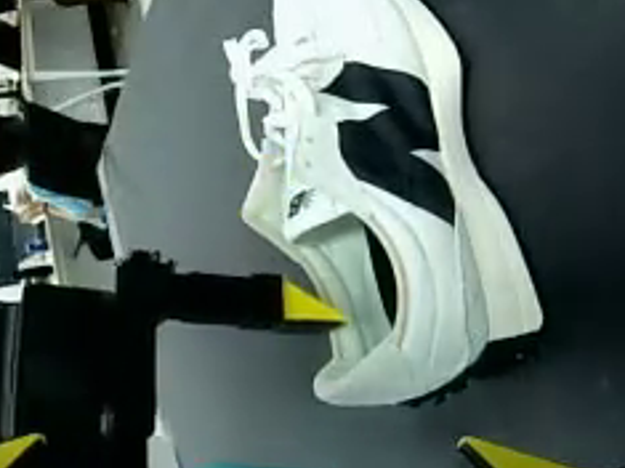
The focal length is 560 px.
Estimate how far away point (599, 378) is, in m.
0.24
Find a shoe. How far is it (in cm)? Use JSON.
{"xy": [376, 208], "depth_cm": 26.3}
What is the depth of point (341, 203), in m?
0.27
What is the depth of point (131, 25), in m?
3.33
